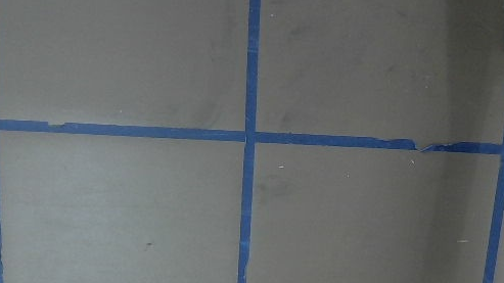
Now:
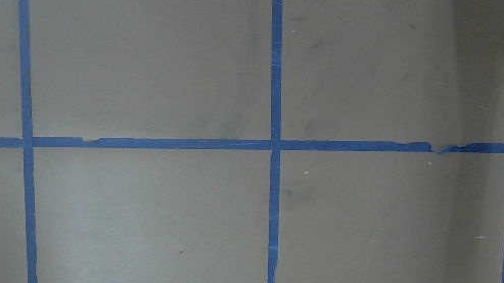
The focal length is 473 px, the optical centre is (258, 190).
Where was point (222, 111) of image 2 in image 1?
[194, 99]
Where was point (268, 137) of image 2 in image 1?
[242, 128]
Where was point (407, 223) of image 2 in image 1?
[385, 223]
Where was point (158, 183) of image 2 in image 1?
[127, 172]
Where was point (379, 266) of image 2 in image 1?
[355, 266]
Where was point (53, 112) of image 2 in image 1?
[17, 94]
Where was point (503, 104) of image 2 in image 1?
[495, 102]
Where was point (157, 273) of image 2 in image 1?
[125, 264]
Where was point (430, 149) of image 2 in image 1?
[414, 147]
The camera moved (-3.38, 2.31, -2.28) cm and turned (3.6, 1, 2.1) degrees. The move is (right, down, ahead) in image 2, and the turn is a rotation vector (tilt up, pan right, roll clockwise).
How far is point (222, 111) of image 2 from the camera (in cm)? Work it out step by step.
In image 1: (194, 99)
Lens distortion: small
Without the rotation = (194, 99) rotated by (-3.6, -1, -2.1) degrees = (184, 132)
Shift in x = 184 - 222 = -38 px
Pixels from centre = 184 - 258 = -74 px
Depth = (focal length * move right - pixels from centre * move ahead) / shift = (473 * (-3.38) - (-74) * (-2.28)) / (-38) = (-1598.74 - 168.72) / (-38) = -1767.46 / (-38) = 46.5 cm
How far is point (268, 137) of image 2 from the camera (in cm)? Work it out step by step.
In image 1: (242, 128)
Lens distortion: small
Without the rotation = (242, 128) rotated by (-3.6, -1, -2.1) degrees = (232, 159)
Shift in x = 232 - 268 = -36 px
Pixels from centre = 232 - 258 = -26 px
Depth = (focal length * move right - pixels from centre * move ahead) / shift = (473 * (-3.38) - (-26) * (-2.28)) / (-36) = (-1598.74 - 59.28) / (-36) = -1658.02 / (-36) = 46.1 cm
